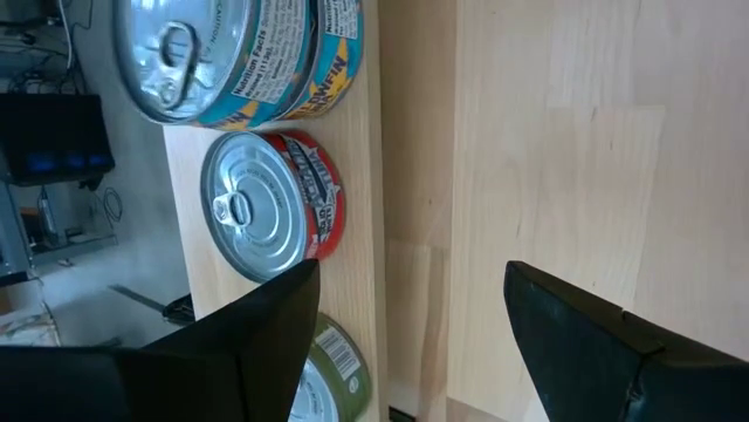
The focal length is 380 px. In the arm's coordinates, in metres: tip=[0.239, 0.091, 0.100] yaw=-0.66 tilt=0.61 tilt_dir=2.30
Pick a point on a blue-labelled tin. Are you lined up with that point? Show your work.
Blue-labelled tin: pixel (240, 59)
Where the gripper would land if lowered vertically: (518, 208)
Gap right in the image ≈ -0.071 m
Gap up in the image ≈ 0.066 m
Image right, in the arm's axes = (cos(yaw), sin(yaw)) = (cos(-0.66), sin(-0.66)) = (0.790, -0.613)
Image up, in the arm's axes = (-sin(yaw), cos(yaw)) = (0.613, 0.790)
Move = gap right × image right + gap up × image up = -0.071 × (0.790, -0.613) + 0.066 × (0.613, 0.790) = (-0.016, 0.096) m
Target = tip + move = (0.239, 0.091) + (-0.016, 0.096) = (0.223, 0.187) m
Length of the move = √((-0.016)² + 0.096²) = 0.097 m
Lined up (within 0.02 m)? 0.097 ≥ 0.02, so no
